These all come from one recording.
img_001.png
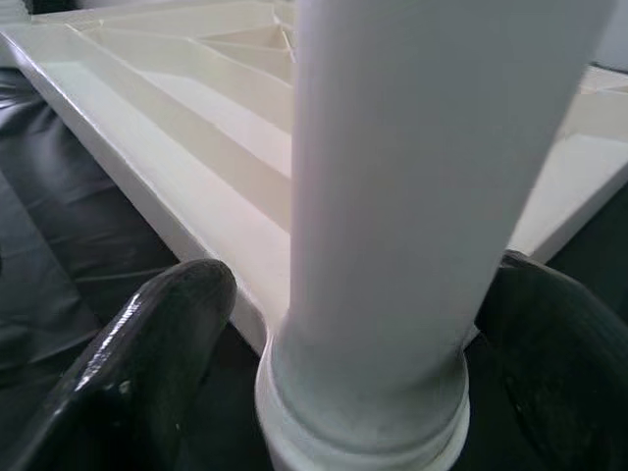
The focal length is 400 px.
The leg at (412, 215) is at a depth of 0.053 m.
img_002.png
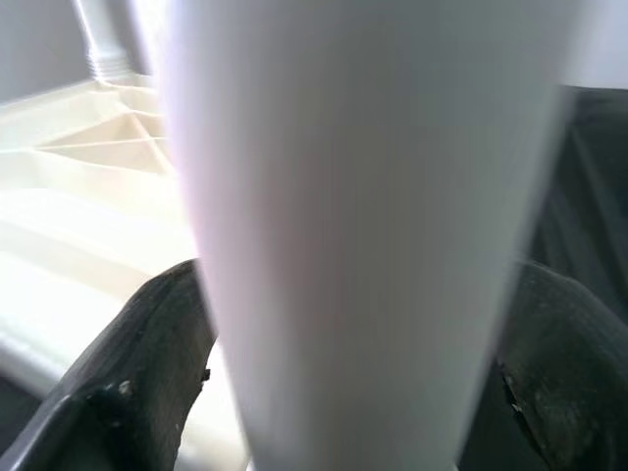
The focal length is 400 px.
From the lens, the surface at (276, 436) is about 0.065 m away.
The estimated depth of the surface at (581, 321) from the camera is 0.063 m.
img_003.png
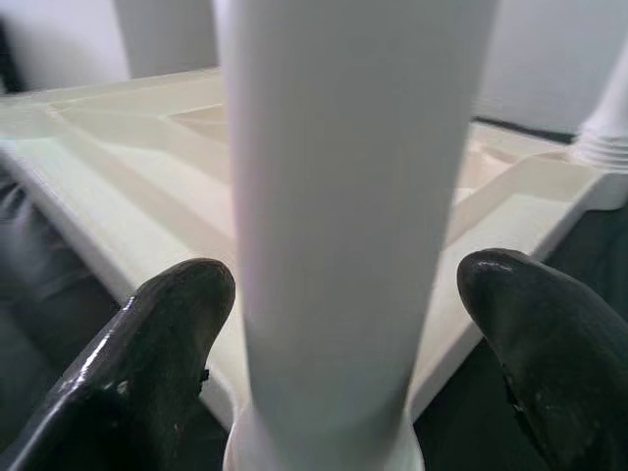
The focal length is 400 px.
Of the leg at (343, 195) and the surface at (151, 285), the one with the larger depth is the surface at (151, 285).
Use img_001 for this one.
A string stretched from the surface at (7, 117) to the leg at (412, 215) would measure 0.307 m.
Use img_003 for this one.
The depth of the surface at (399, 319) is 0.072 m.
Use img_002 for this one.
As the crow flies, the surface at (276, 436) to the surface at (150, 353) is 0.025 m.
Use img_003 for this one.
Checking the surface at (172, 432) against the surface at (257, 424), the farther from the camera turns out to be the surface at (257, 424).
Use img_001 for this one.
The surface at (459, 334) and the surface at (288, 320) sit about 0.033 m from each other.
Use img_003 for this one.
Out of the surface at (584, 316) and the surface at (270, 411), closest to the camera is the surface at (584, 316).
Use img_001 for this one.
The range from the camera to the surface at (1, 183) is 0.217 m.
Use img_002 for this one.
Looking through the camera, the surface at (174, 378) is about 0.065 m away.
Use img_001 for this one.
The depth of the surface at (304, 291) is 0.069 m.
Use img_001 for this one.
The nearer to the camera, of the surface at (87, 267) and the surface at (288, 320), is the surface at (288, 320).
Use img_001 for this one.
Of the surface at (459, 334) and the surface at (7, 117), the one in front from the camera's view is the surface at (459, 334).
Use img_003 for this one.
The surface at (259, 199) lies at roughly 0.064 m from the camera.
